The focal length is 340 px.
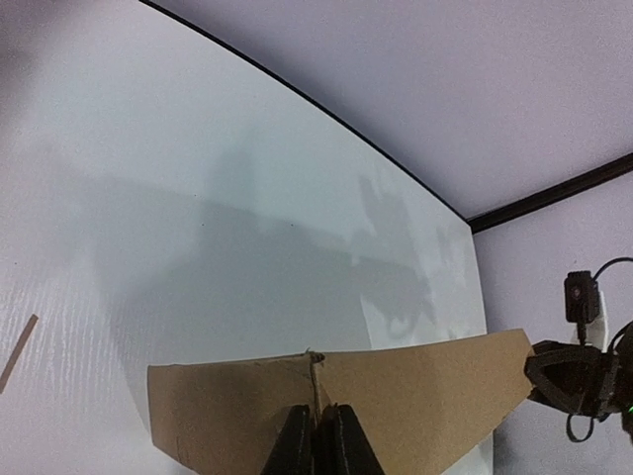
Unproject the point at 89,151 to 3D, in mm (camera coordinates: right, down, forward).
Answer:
(-179, -71, 232)

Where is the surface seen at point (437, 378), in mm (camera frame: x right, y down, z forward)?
(62, 67, 146)

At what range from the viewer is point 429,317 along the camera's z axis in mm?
495

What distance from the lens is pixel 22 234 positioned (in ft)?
0.592

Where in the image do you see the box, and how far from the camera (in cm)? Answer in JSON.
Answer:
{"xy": [424, 397], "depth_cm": 13.2}

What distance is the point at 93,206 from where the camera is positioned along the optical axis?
0.738ft

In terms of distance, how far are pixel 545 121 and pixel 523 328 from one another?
450mm

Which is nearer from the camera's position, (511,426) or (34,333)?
(34,333)

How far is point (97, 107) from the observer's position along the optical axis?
0.806 ft

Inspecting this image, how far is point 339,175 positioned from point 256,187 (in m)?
0.146

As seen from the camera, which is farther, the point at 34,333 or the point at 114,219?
the point at 114,219

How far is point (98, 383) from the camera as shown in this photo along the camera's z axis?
0.618ft

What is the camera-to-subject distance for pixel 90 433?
0.560 ft

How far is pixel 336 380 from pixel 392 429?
0.035m

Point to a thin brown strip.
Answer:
(17, 352)

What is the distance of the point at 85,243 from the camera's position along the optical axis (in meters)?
0.213

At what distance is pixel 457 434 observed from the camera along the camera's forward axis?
139 mm

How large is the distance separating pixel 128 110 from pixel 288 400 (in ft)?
0.942

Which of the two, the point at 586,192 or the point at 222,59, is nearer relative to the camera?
the point at 222,59
